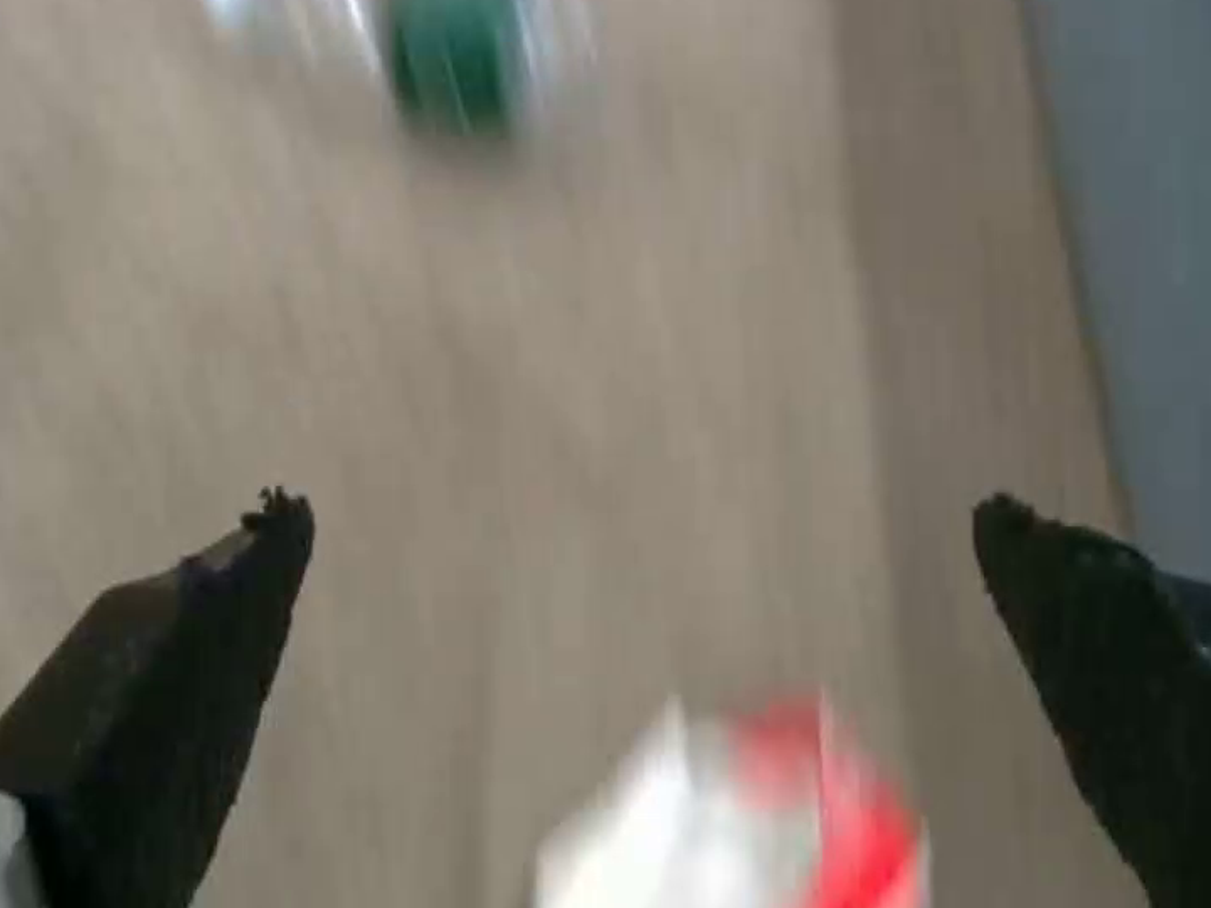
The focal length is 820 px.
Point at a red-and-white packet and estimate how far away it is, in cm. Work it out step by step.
Pixel: (734, 900)
Edges: (534, 878), (927, 878)
Size in pixels = 927 - 534 = 393 px
Actual size ≈ 14.0 cm
Depth = focal length · actual size / size in pixels = 820 · 14.0 / 393 = 29.2 cm
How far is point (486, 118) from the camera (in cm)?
38.5
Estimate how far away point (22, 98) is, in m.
0.355
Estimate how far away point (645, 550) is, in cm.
33.0
